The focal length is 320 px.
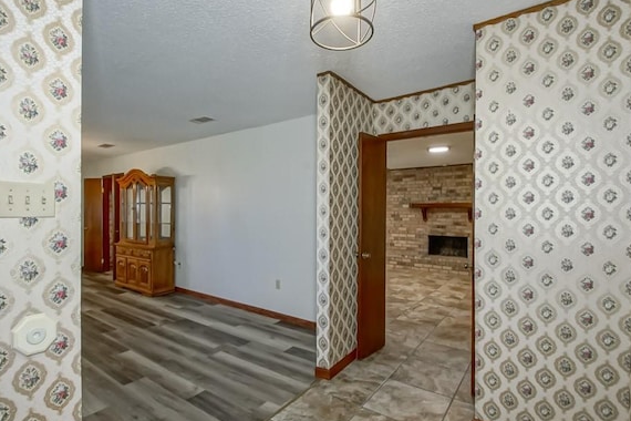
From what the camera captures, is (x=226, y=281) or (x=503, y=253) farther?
(x=226, y=281)

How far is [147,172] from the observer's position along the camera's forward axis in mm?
5828

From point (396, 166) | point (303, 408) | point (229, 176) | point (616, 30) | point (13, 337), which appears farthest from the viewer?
point (396, 166)

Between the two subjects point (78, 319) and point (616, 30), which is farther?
point (616, 30)

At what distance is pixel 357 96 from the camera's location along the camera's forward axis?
292cm

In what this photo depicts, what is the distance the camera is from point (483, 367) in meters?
1.96

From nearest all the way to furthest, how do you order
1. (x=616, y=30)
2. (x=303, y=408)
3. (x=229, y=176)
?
(x=616, y=30) → (x=303, y=408) → (x=229, y=176)

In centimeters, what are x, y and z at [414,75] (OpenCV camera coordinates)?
(81, -111, 258)

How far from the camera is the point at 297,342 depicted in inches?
131

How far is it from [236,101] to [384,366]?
2907mm

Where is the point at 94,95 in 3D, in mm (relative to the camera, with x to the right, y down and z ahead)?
(-2197, -1142, 3074)

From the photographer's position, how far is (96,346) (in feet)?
10.4

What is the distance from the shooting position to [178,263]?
5226mm

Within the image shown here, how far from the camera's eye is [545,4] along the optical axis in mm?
1720

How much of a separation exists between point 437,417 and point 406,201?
19.9 feet

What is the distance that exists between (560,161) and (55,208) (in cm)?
232

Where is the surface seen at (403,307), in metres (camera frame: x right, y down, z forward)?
(1.28, 1.40, 4.70)

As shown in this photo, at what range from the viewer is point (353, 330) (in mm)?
2937

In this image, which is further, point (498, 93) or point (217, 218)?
point (217, 218)

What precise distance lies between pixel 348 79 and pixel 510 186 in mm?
1536

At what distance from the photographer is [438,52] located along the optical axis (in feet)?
7.24

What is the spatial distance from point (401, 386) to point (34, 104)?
279cm

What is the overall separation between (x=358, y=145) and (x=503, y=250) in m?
1.51
